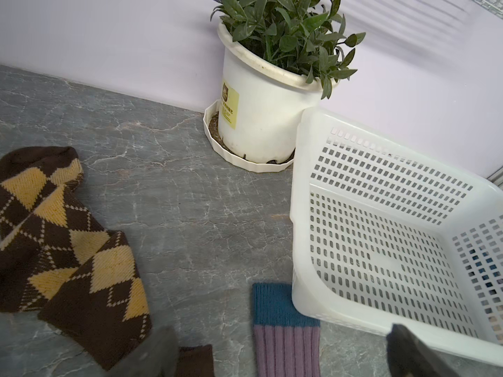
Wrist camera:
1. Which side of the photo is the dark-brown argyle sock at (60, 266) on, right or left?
left
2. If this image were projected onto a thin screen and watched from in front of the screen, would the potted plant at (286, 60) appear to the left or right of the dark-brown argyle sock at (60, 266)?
right
